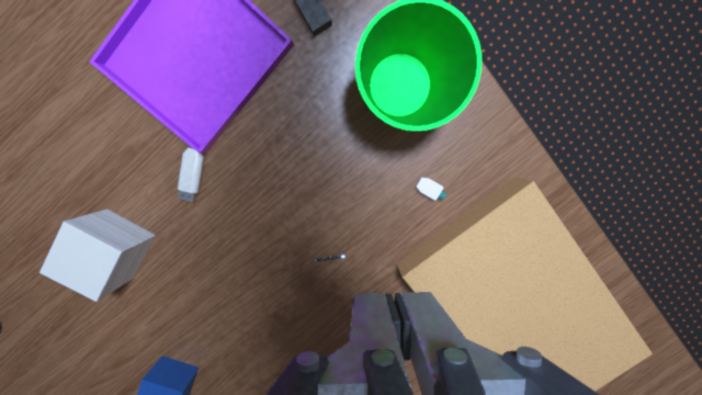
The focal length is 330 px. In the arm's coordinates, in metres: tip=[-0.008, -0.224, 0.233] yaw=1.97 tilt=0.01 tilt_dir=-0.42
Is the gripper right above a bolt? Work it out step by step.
Bolt: pixel (330, 258)
Spot straight below the gripper: (361, 195)
Error right in the picture ≈ -0.031 m
Error up in the picture ≈ -0.061 m
Picture right, in the arm's axes = (cos(yaw), sin(yaw)) = (cos(1.97), sin(1.97)) = (-0.389, 0.921)
Picture up, in the arm's axes = (-sin(yaw), cos(yaw)) = (-0.921, -0.389)
Move = error right × picture right + error up × picture up = -0.031 × (-0.389, 0.921) + (-0.061) × (-0.921, -0.389) = (0.068, -0.005) m
Target = tip + move = (-0.008, -0.224) + (0.068, -0.005) = (0.060, -0.229) m
Distance to move = √(0.068² + (-0.005)²) = 0.068 m
Lined up (within 0.02 m)? 0.068 ≥ 0.02, so no
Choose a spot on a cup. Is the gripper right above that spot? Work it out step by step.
Cup: pixel (418, 64)
Spot straight below the gripper: (361, 195)
Error right in the picture ≈ 0.051 m
Error up in the picture ≈ 0.120 m
Picture right, in the arm's axes = (cos(yaw), sin(yaw)) = (cos(1.97), sin(1.97)) = (-0.389, 0.921)
Picture up, in the arm's axes = (-sin(yaw), cos(yaw)) = (-0.921, -0.389)
Move = error right × picture right + error up × picture up = 0.051 × (-0.389, 0.921) + 0.120 × (-0.921, -0.389) = (-0.130, 0.000) m
Target = tip + move = (-0.008, -0.224) + (-0.130, 0.000) = (-0.138, -0.224) m
Distance to move = √((-0.130)² + 0.000²) = 0.130 m
Lined up (within 0.02 m)? 0.130 ≥ 0.02, so no
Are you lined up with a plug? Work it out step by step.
Plug: pixel (430, 189)
Spot straight below the gripper: (361, 195)
Error right in the picture ≈ 0.064 m
Error up in the picture ≈ 0.008 m
Picture right, in the arm's axes = (cos(yaw), sin(yaw)) = (cos(1.97), sin(1.97)) = (-0.389, 0.921)
Picture up, in the arm's axes = (-sin(yaw), cos(yaw)) = (-0.921, -0.389)
Move = error right × picture right + error up × picture up = 0.064 × (-0.389, 0.921) + 0.008 × (-0.921, -0.389) = (-0.032, 0.056) m
Target = tip + move = (-0.008, -0.224) + (-0.032, 0.056) = (-0.040, -0.168) m
Distance to move = √((-0.032)² + 0.056²) = 0.064 m
Lined up (within 0.02 m)? 0.064 ≥ 0.02, so no
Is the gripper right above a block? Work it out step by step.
Block: pixel (315, 15)
Spot straight below the gripper: (361, 195)
Error right in the picture ≈ -0.040 m
Error up in the picture ≈ 0.156 m
Picture right, in the arm's axes = (cos(yaw), sin(yaw)) = (cos(1.97), sin(1.97)) = (-0.389, 0.921)
Picture up, in the arm's axes = (-sin(yaw), cos(yaw)) = (-0.921, -0.389)
Move = error right × picture right + error up × picture up = -0.040 × (-0.389, 0.921) + 0.156 × (-0.921, -0.389) = (-0.128, -0.098) m
Target = tip + move = (-0.008, -0.224) + (-0.128, -0.098) = (-0.136, -0.322) m
Distance to move = √((-0.128)² + (-0.098)²) = 0.161 m
Lined up (within 0.02 m)? 0.161 ≥ 0.02, so no
